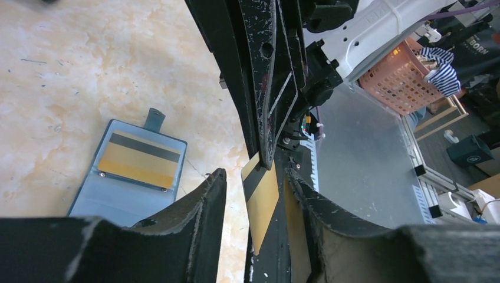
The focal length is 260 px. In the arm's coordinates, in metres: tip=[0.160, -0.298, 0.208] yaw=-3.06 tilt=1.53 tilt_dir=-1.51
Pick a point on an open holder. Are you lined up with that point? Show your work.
Open holder: at (95, 203)
Spot straight below the gripper: (247, 181)
Offset right in the picture ≈ -0.092 m
Offset up in the picture ≈ 0.030 m, ignoring height (the point only appears below the landing spot because of the viewpoint)
Picture right, in the arm's axes = (cos(yaw), sin(yaw)) = (cos(-3.06), sin(-3.06)) = (-0.997, -0.082)
Picture up, in the arm's axes = (-sin(yaw), cos(yaw)) = (0.082, -0.997)
Move = offset right × picture right + offset up × picture up = -0.092 × (-0.997, -0.082) + 0.030 × (0.082, -0.997) = (0.094, -0.022) m
Goal = tip + move = (0.160, -0.298) + (0.094, -0.022) = (0.254, -0.320) m
Distance to move = √(0.094² + (-0.022)²) = 0.097 m
Lined up (within 0.02 m)? 0.097 ≥ 0.02, so no
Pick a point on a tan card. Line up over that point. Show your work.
Tan card: at (262, 203)
Spot straight below the gripper: (247, 181)
Offset right in the picture ≈ 0.021 m
Offset up in the picture ≈ -0.004 m
Picture right, in the arm's axes = (cos(yaw), sin(yaw)) = (cos(-3.06), sin(-3.06)) = (-0.997, -0.082)
Picture up, in the arm's axes = (-sin(yaw), cos(yaw)) = (0.082, -0.997)
Move = offset right × picture right + offset up × picture up = 0.021 × (-0.997, -0.082) + (-0.004) × (0.082, -0.997) = (-0.021, 0.002) m
Goal = tip + move = (0.160, -0.298) + (-0.021, 0.002) = (0.139, -0.296) m
Distance to move = √((-0.021)² + 0.002²) = 0.021 m
Lined up before moving (within 0.02 m)? 0.021 ≥ 0.02, so no
